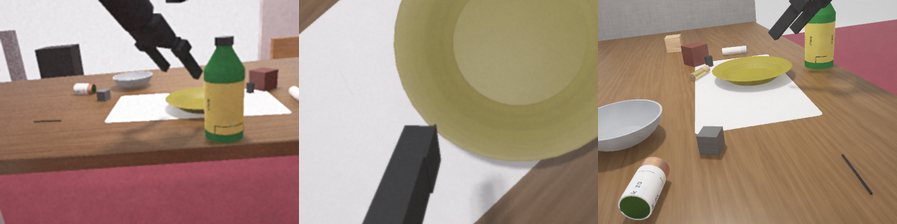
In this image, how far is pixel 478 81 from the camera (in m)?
0.228

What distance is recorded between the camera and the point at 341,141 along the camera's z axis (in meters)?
0.255

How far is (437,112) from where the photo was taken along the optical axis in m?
0.218

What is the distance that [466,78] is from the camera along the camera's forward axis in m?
0.231

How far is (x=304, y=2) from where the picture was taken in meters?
0.277

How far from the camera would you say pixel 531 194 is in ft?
0.709

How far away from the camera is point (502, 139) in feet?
0.680
